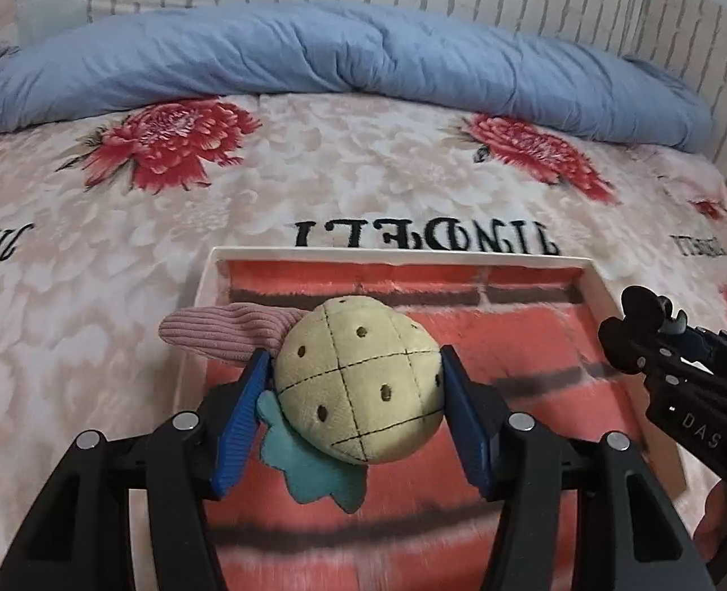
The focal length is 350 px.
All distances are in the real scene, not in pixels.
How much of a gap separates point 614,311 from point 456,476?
199 millimetres

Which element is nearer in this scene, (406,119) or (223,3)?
(406,119)

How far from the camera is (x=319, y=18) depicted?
1.489 feet

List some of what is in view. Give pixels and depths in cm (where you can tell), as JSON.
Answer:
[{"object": "plush pineapple hair tie", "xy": [355, 395]}, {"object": "bedspread", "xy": [70, 259], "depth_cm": 23.1}, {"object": "brick-print tray", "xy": [567, 338], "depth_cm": 25.8}]

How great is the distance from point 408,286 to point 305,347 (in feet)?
0.569

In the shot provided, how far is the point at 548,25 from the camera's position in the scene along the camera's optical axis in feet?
2.431

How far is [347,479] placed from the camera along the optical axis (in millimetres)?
99

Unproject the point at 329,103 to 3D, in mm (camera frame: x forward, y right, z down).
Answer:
(485, -51, -300)

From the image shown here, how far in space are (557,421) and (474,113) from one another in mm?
548

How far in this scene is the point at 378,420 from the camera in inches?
3.63

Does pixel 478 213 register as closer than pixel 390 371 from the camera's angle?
No

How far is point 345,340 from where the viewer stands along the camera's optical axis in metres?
0.102

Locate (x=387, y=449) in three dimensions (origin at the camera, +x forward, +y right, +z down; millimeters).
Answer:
(93, 7, 44)

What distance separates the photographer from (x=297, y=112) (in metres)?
0.453

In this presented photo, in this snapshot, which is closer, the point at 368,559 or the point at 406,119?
the point at 368,559

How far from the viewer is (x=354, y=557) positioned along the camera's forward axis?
145 mm

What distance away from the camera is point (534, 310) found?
10.71 inches

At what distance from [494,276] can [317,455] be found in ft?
0.748
